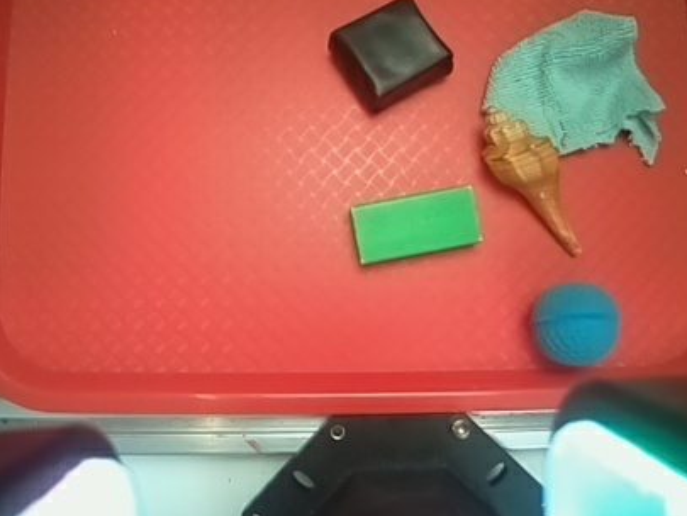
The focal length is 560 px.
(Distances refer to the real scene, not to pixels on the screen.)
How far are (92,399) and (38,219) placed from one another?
0.323 ft

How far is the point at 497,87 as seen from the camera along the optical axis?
292 millimetres

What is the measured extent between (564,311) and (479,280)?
0.05 metres

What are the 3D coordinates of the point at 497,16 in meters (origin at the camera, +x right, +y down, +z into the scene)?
(0.084, -0.131, 0.300)

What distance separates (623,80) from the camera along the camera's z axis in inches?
11.39

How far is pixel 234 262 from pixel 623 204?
0.21 meters

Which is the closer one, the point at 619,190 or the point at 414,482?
the point at 414,482

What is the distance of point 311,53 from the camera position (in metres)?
0.30

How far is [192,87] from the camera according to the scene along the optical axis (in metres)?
0.30

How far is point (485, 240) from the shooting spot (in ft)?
0.95

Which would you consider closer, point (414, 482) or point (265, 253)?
point (414, 482)

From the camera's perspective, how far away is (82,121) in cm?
29.4

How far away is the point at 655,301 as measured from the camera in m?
0.29

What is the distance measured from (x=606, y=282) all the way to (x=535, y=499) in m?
0.12

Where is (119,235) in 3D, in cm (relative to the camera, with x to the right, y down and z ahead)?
(-11.6, -1.2, 29.0)

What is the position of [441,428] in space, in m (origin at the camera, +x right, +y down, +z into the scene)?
(0.048, 0.084, 0.272)

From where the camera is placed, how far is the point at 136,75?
0.30 metres

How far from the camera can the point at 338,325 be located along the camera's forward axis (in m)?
0.29

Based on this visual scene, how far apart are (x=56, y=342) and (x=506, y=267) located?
0.773 feet

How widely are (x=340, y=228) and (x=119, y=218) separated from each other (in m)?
0.12
